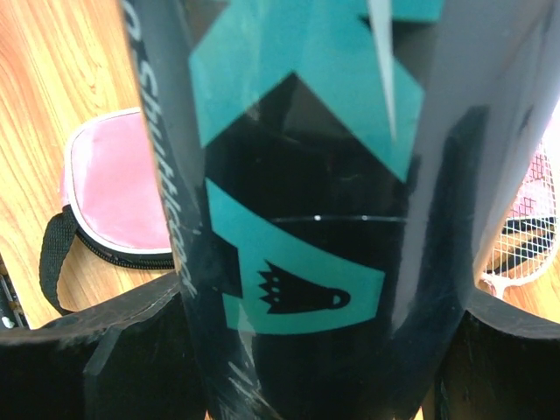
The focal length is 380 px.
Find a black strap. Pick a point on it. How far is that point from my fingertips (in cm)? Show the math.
Where the fingertips would meet: at (317, 253), depth: about 14.9 cm
Black strap: at (61, 227), depth: about 21.9 cm
Forward = object depth - fingertip depth = 21.9 - 14.9 = 7.0 cm
Right of the fingertips: about -15.3 cm
Down from the fingertips: about -0.6 cm
Total distance = sqrt(forward^2 + right^2 + down^2) = sqrt(7.0^2 + (-15.3)^2 + (-0.6)^2) = 16.8 cm
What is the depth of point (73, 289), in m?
0.230
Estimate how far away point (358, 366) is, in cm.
6.9
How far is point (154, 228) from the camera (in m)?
0.241
